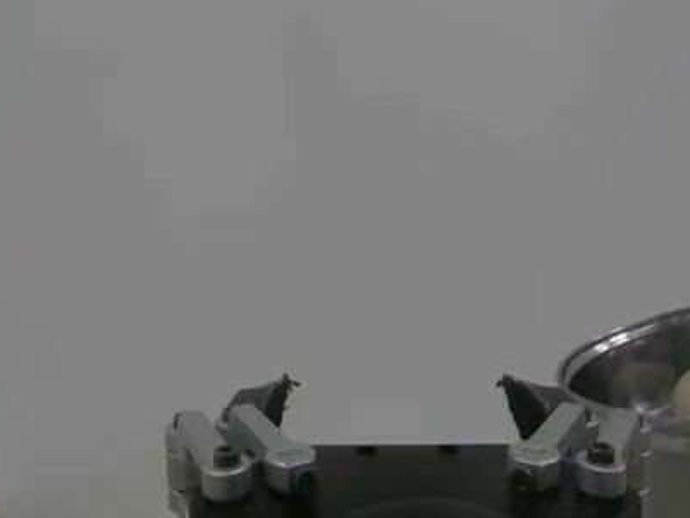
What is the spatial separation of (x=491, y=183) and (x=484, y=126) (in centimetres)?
6.4

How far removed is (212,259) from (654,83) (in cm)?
53.7

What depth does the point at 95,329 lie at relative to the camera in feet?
2.144

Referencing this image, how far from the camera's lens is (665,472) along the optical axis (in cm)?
26.4

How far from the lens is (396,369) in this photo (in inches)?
25.52

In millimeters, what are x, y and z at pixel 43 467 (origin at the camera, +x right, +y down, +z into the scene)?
(-346, 240, 662)

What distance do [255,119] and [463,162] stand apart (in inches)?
9.41

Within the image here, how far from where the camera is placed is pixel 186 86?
25.17 inches

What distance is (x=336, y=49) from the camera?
2.079 feet

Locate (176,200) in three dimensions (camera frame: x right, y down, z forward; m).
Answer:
(-0.189, -0.066, 0.645)

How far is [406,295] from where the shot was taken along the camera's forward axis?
644 millimetres

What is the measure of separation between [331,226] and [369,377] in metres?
0.178

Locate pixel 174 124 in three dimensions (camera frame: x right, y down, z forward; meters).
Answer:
(-0.190, -0.150, 0.641)

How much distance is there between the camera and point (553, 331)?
64.0 centimetres

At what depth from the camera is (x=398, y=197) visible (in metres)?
0.639

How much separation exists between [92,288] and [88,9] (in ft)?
1.019

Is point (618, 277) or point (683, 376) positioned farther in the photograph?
point (618, 277)

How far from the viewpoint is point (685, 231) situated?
626mm

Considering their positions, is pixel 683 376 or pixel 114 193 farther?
pixel 114 193

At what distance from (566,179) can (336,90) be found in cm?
27.9
